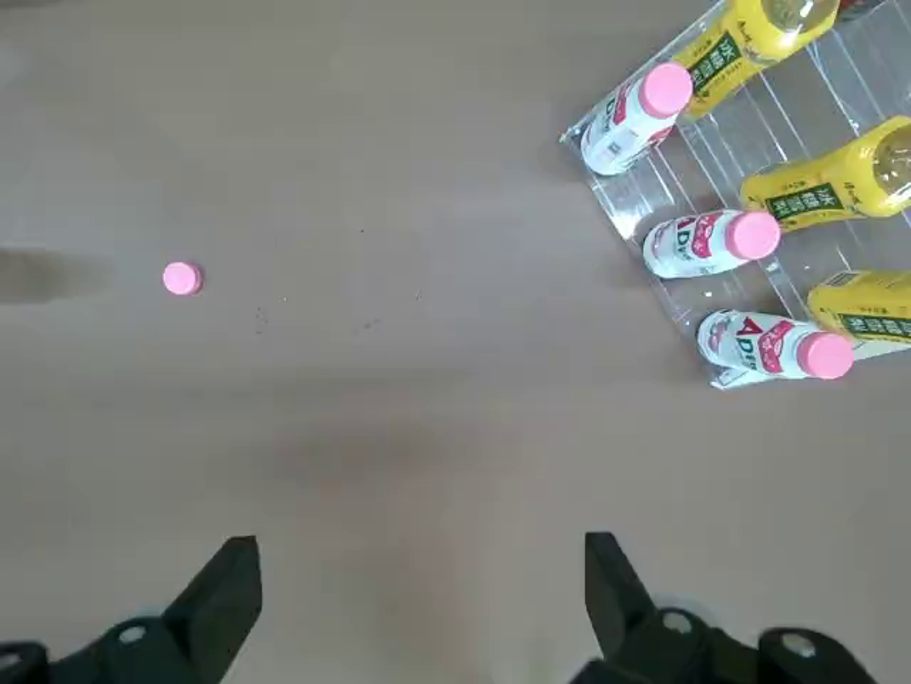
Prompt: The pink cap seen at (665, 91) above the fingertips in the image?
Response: yes

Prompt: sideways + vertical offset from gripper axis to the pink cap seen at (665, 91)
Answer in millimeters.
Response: 176 millimeters to the right / 224 millimeters up

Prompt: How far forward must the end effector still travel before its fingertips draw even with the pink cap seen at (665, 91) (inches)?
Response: ~12.5 inches

